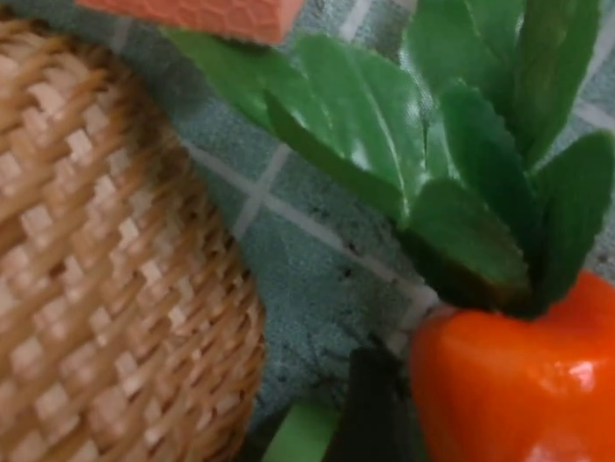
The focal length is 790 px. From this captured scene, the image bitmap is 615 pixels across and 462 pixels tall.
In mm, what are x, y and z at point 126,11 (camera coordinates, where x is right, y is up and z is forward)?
(-26, 32, 113)

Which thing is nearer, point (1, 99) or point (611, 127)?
point (1, 99)

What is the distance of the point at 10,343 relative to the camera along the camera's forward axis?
8.7 cm

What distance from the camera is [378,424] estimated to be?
91 millimetres

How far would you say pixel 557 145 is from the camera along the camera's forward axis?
0.465 feet

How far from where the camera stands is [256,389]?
16.1 centimetres

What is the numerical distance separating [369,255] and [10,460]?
0.087m

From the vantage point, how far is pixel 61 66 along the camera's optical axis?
0.126 meters

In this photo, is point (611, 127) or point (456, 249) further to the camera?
point (611, 127)

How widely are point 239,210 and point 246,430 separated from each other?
0.047 meters

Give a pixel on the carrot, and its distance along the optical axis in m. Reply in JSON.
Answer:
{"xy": [540, 401], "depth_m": 0.115}

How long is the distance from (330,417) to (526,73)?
0.077 metres

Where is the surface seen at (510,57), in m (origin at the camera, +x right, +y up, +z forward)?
(0.033, 0.028, 0.128)

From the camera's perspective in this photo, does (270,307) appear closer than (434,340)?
No

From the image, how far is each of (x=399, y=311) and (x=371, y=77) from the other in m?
0.054

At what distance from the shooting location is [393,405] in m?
0.096

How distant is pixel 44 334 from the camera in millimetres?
93

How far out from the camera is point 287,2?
11.1 centimetres
